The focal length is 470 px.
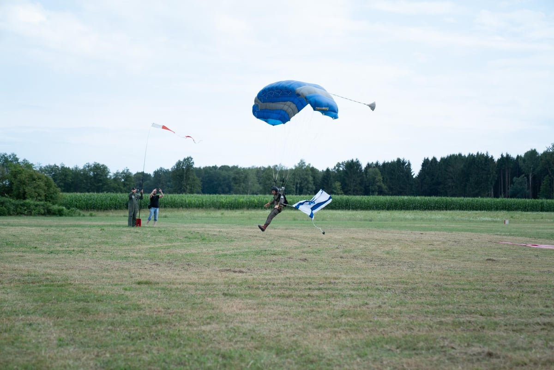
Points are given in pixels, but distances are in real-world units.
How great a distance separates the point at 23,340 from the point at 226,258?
727 cm

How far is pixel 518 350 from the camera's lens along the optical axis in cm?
533

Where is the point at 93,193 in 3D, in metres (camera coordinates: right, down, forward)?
(-19.43, 0.93, 49.28)

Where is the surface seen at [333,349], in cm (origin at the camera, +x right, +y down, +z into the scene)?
(64, 188, 534)

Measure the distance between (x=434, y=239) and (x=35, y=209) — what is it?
2677cm

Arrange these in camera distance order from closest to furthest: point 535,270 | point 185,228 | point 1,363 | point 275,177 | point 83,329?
point 1,363, point 83,329, point 535,270, point 275,177, point 185,228

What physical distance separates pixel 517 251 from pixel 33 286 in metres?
13.6

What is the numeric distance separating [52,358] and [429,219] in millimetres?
36549

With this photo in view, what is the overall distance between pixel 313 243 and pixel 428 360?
38.2 feet

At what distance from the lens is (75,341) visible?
5465 mm

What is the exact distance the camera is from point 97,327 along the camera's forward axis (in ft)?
19.8

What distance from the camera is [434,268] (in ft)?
36.8

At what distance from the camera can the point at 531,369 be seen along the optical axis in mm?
4738

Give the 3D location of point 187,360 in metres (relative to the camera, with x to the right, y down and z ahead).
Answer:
(-0.95, 1.86, 4.93)

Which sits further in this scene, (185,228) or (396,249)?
(185,228)

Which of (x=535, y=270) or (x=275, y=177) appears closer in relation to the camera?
(x=535, y=270)

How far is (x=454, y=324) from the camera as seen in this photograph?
635cm

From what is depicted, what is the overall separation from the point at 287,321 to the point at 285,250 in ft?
26.4

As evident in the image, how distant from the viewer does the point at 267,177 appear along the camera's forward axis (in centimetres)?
6253

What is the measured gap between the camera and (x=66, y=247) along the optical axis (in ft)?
46.2

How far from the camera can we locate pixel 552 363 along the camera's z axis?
494cm

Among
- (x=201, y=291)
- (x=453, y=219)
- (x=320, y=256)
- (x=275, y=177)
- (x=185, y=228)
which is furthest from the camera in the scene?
(x=453, y=219)

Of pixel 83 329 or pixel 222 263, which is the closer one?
pixel 83 329
